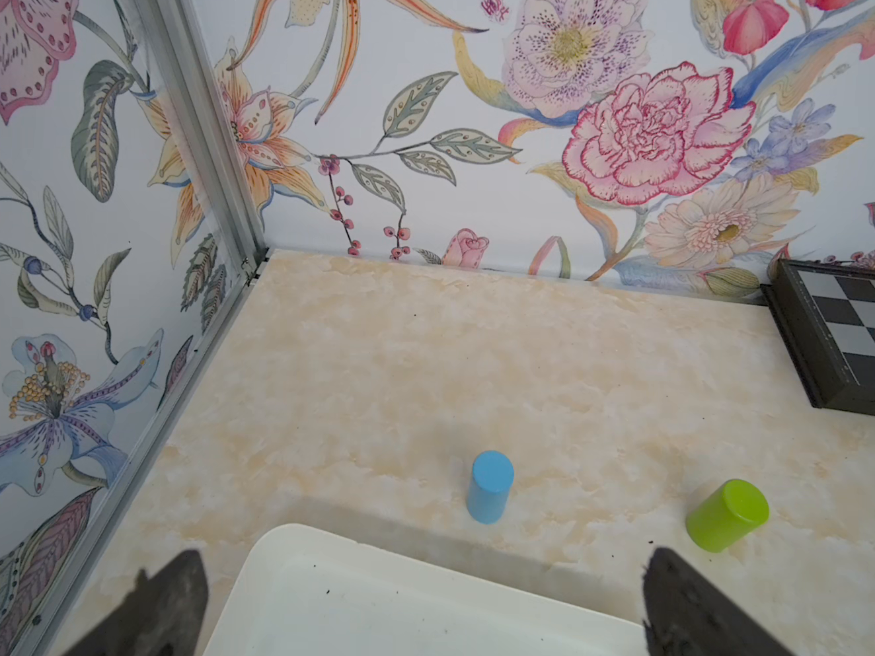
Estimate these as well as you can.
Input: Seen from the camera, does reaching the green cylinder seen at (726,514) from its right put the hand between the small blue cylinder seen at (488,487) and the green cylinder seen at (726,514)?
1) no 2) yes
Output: 1) no
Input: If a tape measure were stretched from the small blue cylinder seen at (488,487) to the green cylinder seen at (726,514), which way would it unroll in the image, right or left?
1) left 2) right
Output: 2) right
